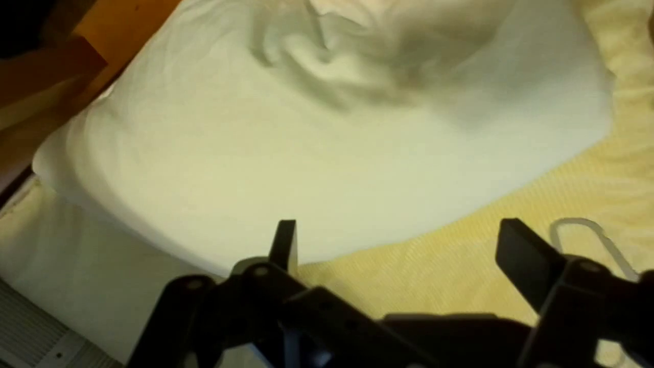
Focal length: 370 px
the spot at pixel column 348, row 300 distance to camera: 79.8 centimeters
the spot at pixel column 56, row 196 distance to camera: 77.2 centimeters
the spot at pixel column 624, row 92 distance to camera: 45.5 centimeters
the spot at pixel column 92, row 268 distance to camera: 90.1 centimeters
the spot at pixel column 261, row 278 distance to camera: 11.2 centimeters
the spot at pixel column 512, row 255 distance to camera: 14.8 centimeters
